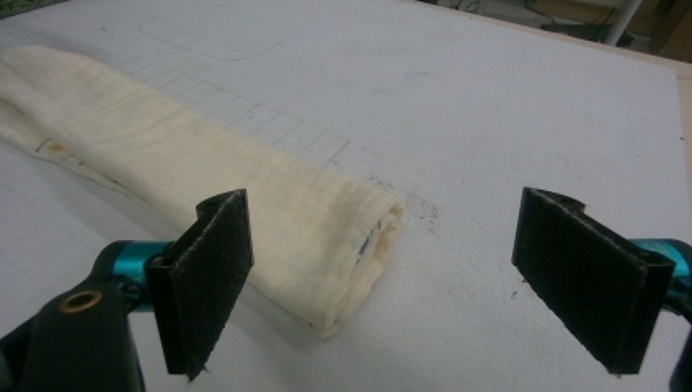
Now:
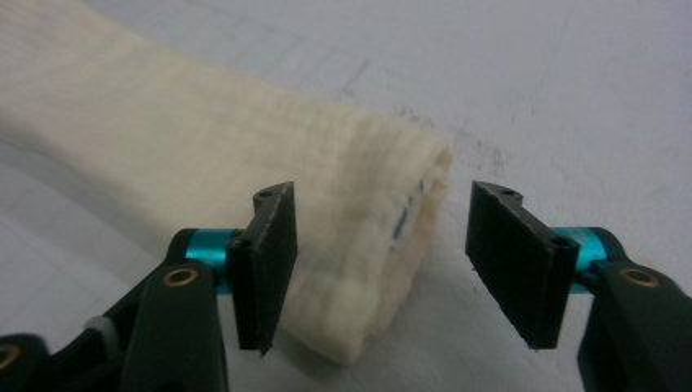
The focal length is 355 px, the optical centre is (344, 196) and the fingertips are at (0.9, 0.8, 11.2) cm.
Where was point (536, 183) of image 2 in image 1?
[459, 230]
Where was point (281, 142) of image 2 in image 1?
[290, 193]
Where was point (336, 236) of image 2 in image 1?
[321, 256]
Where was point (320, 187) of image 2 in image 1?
[315, 223]
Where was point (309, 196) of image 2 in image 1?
[306, 229]
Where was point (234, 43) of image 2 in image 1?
[251, 121]
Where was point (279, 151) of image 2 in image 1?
[288, 198]
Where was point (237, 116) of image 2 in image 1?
[260, 173]
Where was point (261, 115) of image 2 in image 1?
[277, 173]
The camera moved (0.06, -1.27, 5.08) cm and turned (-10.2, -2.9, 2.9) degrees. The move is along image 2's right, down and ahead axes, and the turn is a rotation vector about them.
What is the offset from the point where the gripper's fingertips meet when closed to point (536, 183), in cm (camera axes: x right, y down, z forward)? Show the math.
Match in image 1: (459, 230)
Lens distortion: small
With the camera's turn undone = (459, 230) rotated by (10.2, 2.9, -2.9) degrees = (479, 160)
Parallax in x = 479 - 536 = -57 px
Pixels from centre = 479 - 344 = 135 px
Depth = (focal length * move right - pixels from centre * move ahead) / parallax = (355 * 0.06 - 135 * 5.08) / (-57) = (21.3 - 685.8) / (-57) = -664.5 / (-57) = 11.7 cm
Right of the camera = (x - centre x) * depth / focal length = (536 - 344) * 11.7 / 355 = 6.3 cm
Down from the camera = (y - centre y) * depth / focal length = (183 - 196) * 11.7 / 355 = -0.4 cm
Offset = (right, down, depth) - fingertips = (6.3, -0.4, 11.7) - (0.9, 0.8, 11.2) = (5.4, -1.2, 0.5) cm
Between the fingers? no
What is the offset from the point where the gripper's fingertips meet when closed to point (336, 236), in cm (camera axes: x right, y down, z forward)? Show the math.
Match in image 1: (321, 256)
Lens distortion: small
With the camera's turn undone = (321, 256) rotated by (10.2, 2.9, -2.9) degrees = (341, 193)
Parallax in y = 193 - 236 = -43 px
Pixels from centre = 193 - 196 = -3 px
Depth = (focal length * move down - pixels from centre * move ahead) / parallax = (355 * (-1.27) - (-3) * 5.08) / (-43) = (-450.85 - (-15.24)) / (-43) = -435.61 / (-43) = 10.1 cm
Right of the camera = (x - centre x) * depth / focal length = (336 - 344) * 10.1 / 355 = -0.2 cm
Down from the camera = (y - centre y) * depth / focal length = (236 - 196) * 10.1 / 355 = 1.1 cm
Offset = (right, down, depth) - fingertips = (-0.2, 1.1, 10.1) - (0.9, 0.8, 11.2) = (-1.1, 0.3, -1.1) cm
Between the fingers? yes
